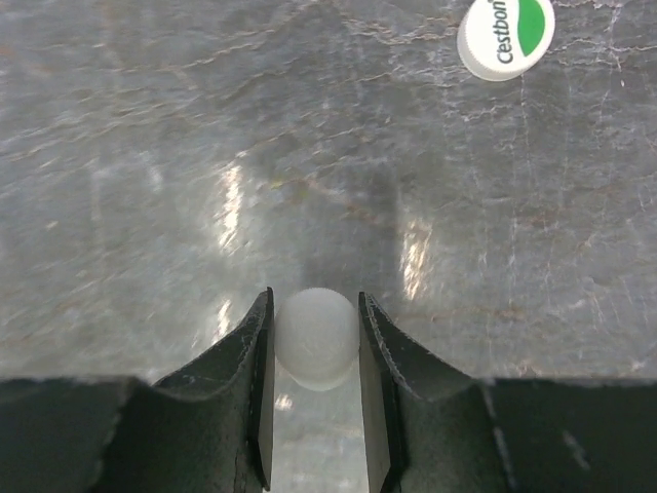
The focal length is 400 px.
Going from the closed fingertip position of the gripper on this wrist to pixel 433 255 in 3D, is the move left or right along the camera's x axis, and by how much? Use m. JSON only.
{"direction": "right", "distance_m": 0.048}

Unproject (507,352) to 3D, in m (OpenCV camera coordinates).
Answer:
(0.080, 0.046, 0.175)

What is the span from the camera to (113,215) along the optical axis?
181 millimetres

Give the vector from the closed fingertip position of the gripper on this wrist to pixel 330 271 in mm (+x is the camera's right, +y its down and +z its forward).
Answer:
(3, -10, 27)

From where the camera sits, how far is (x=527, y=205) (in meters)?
0.164

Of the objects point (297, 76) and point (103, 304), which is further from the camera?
point (103, 304)

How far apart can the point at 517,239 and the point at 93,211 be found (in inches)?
7.35

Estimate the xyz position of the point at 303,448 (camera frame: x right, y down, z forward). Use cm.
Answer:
(-0.4, 3.2, 6.4)

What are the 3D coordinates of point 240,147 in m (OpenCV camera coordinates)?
(-0.037, -0.042, 0.171)

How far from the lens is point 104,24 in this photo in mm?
167

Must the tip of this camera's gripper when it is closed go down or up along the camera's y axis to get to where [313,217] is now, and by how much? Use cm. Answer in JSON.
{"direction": "up", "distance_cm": 3.4}

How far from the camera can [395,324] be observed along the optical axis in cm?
17.7

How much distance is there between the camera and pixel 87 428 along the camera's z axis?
31mm

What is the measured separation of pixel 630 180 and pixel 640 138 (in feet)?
0.054

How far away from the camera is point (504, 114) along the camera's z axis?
0.159 metres

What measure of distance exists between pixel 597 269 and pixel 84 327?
23.3 cm

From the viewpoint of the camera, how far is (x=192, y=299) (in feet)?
0.603

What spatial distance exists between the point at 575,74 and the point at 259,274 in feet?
0.498

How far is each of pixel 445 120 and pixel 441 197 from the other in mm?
31

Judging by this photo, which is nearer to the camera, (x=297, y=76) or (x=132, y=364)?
(x=297, y=76)

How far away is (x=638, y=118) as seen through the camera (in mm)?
155

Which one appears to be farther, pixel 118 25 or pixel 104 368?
pixel 104 368

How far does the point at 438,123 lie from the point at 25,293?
206 mm

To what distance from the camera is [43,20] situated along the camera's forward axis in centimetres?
16.9

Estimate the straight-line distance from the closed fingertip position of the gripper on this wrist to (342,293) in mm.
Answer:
29
